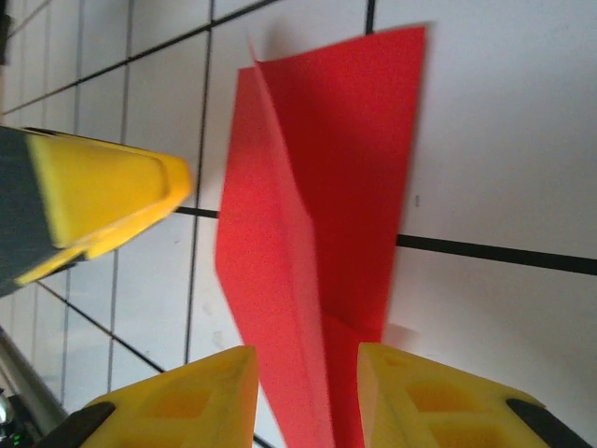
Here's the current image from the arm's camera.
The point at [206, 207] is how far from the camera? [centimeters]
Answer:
~19.6 centimeters.
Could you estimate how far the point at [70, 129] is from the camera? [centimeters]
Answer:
~33.9 centimeters.
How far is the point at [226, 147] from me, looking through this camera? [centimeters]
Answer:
~18.6 centimeters.
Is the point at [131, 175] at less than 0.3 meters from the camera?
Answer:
Yes.
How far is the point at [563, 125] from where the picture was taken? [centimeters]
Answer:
~9.4 centimeters.
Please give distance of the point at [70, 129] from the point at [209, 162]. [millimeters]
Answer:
~225 millimeters.
